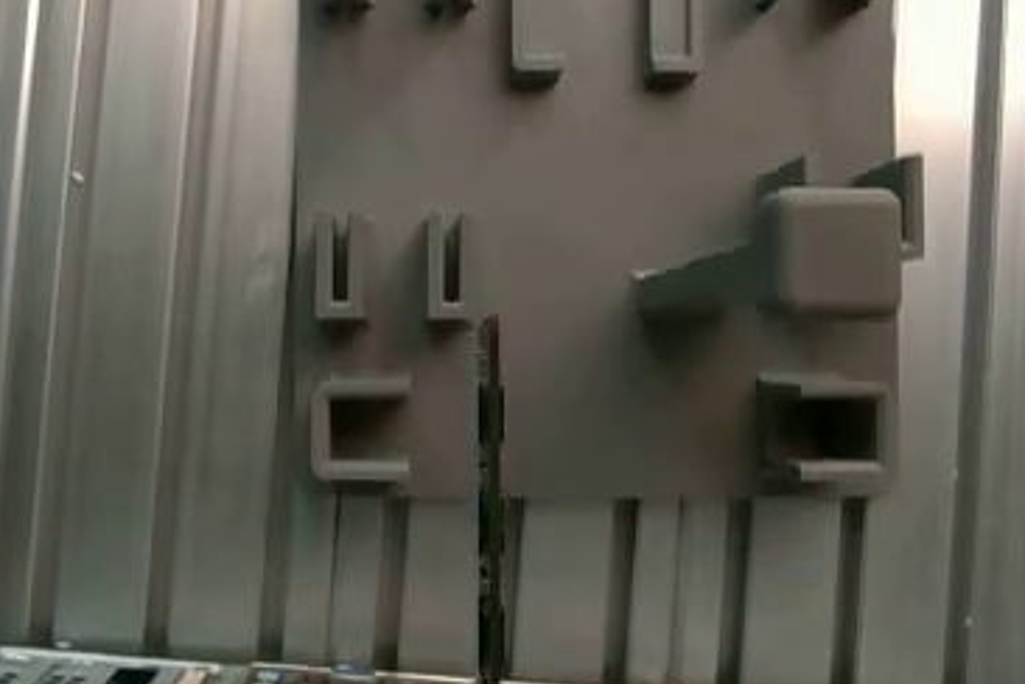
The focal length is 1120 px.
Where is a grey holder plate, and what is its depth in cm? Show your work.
Pixel: (597, 96)
Edges: (299, 187), (918, 180)
Apparent size = √((918 - 299)² + (187 - 180)²) = 619 px
Actual size ≈ 19.9 cm
Distance = focal length × actual size / apparent size = 1120 × 19.9 / 619 = 36.0 cm
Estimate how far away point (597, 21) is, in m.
0.381
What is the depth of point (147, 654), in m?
0.375
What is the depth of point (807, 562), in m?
0.381
